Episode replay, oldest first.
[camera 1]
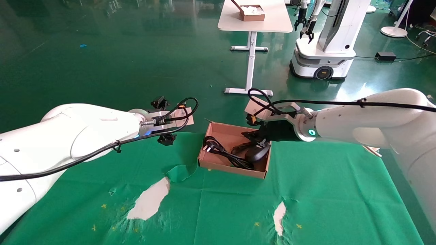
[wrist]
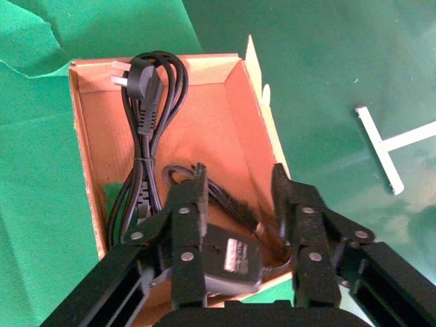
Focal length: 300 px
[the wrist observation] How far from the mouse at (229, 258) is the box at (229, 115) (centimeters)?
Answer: Approximately 18.3 centimeters
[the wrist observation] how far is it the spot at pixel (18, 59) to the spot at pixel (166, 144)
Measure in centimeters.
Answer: Approximately 16.9 centimeters
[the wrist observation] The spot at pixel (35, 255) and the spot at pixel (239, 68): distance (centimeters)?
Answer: Approximately 28.2 centimeters
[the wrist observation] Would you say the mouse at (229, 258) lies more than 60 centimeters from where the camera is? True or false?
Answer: False
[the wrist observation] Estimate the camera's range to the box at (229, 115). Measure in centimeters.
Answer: Approximately 37.6 centimeters
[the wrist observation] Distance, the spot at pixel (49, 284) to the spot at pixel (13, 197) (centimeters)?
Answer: Approximately 8.3 centimeters
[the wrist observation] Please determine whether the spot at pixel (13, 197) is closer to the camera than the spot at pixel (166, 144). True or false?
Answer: True
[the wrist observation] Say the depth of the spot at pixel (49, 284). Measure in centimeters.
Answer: Approximately 25.7 centimeters
